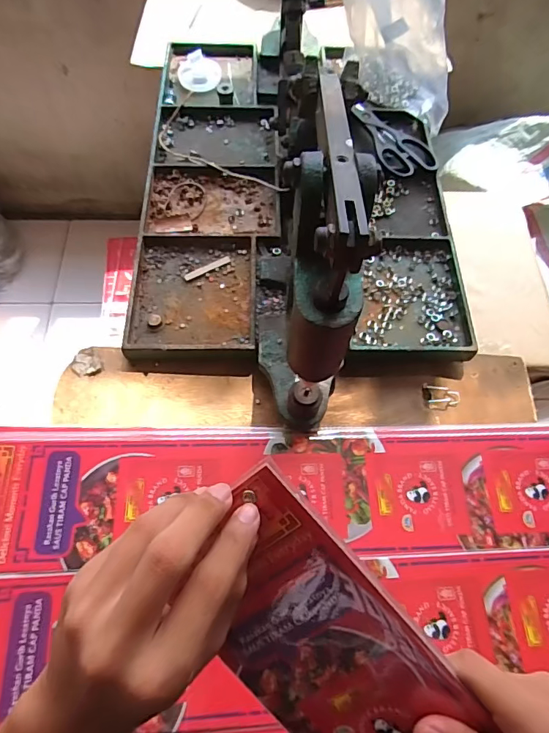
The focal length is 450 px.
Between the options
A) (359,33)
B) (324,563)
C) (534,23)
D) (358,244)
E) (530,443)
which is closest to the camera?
(358,244)

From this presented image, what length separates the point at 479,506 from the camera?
412 mm

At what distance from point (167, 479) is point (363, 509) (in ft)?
0.576

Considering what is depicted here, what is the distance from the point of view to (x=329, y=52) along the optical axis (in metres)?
0.689

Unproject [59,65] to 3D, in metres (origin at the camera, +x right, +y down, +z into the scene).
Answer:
(-0.521, -0.728, 1.100)

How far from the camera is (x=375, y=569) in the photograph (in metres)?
0.379

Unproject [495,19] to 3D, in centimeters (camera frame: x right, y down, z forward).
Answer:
(49.3, -77.4, 101.5)

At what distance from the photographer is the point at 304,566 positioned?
0.248 m

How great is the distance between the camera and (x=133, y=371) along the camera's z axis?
46.2cm

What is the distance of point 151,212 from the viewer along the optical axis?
536mm

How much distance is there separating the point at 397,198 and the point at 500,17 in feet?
2.646

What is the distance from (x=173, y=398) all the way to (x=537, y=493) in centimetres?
35.4

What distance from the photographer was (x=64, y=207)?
5.176ft

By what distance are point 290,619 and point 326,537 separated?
60mm

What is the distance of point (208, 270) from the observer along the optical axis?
0.503m

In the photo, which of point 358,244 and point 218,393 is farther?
point 218,393

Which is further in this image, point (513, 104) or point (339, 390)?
point (513, 104)

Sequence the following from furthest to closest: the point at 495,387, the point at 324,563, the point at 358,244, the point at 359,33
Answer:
the point at 359,33 > the point at 495,387 > the point at 324,563 > the point at 358,244

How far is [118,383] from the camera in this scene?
1.495ft

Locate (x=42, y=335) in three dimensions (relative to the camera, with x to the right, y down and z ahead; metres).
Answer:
(-0.670, -0.090, 1.314)

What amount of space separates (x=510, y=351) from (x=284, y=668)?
584mm

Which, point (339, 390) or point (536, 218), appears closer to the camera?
point (339, 390)

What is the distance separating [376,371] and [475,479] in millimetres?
137
